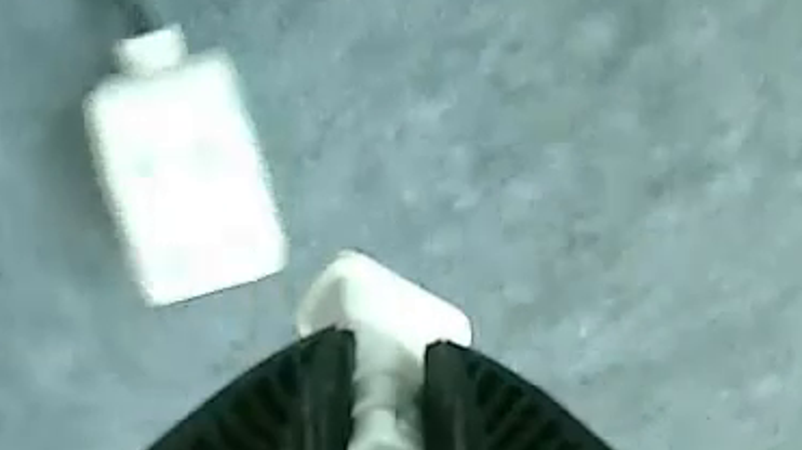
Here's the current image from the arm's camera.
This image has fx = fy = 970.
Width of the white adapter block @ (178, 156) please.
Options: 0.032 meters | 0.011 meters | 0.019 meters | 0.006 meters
0.032 meters
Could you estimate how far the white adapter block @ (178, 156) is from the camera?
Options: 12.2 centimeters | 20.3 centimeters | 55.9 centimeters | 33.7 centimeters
20.3 centimeters
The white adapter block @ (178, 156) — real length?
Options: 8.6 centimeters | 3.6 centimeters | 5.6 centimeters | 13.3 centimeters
5.6 centimeters
